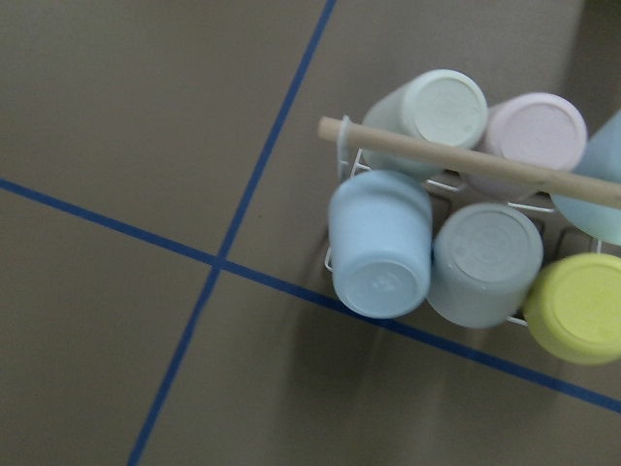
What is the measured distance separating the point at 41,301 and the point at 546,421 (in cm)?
48.0

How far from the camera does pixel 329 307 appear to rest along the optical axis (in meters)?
0.42

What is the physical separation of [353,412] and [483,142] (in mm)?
252

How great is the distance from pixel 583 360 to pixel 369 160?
7.52 inches

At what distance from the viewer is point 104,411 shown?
16.31 inches

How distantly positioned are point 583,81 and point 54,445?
24.11 inches

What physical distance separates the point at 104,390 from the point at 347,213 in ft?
0.98

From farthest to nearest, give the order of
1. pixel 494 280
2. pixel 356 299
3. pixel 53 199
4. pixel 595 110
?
pixel 53 199, pixel 595 110, pixel 356 299, pixel 494 280

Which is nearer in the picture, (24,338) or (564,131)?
(564,131)

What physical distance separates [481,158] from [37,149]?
1.501ft

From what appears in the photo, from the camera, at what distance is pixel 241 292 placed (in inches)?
16.81

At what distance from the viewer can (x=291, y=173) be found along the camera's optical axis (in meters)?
0.45

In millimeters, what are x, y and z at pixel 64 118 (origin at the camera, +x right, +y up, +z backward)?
(-270, 123, -489)

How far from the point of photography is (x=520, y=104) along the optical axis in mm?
272

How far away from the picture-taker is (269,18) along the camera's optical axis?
1.614ft

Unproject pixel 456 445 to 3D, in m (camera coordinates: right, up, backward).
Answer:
(0.123, -0.181, -0.380)

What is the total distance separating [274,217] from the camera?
1.445 feet

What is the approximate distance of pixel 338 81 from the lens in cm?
46.7

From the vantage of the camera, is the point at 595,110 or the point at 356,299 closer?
the point at 356,299

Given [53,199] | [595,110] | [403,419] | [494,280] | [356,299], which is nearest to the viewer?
[494,280]

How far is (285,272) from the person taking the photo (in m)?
0.43

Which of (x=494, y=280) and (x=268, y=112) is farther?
(x=268, y=112)

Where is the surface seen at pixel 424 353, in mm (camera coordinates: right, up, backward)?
(100, -109, -399)
